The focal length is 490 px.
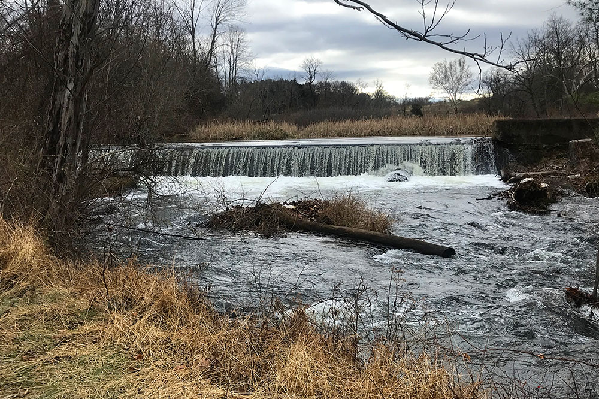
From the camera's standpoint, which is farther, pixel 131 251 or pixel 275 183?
pixel 275 183

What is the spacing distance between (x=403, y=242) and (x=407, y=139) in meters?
11.5

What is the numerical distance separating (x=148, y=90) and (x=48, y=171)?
22.7 feet

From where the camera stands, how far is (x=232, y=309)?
4.80 m

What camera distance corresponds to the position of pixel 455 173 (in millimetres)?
14898

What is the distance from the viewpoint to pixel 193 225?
9.20m

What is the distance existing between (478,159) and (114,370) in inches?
546

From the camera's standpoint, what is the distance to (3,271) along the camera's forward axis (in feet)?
14.7

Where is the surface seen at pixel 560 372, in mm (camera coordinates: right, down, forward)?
(1965, 1306, 3688)

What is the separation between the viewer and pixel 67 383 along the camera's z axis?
2.79m

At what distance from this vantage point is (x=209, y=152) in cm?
1706

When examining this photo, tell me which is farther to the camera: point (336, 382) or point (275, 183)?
point (275, 183)

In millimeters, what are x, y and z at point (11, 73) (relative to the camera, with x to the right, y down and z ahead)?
(-5236, -2294, 8906)

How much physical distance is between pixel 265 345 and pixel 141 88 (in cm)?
1082

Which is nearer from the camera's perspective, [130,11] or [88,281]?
[88,281]

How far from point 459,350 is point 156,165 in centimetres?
817

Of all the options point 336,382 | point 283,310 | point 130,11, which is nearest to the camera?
point 336,382

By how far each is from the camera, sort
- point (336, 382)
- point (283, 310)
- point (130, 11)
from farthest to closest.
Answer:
point (130, 11), point (283, 310), point (336, 382)

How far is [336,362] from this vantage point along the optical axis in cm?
310

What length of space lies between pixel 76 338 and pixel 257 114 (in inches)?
1451

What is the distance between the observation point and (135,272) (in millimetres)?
4656

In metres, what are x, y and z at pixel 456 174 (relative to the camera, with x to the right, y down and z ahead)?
(4.78, -0.77, 14.89)

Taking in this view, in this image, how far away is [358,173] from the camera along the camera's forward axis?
1535cm
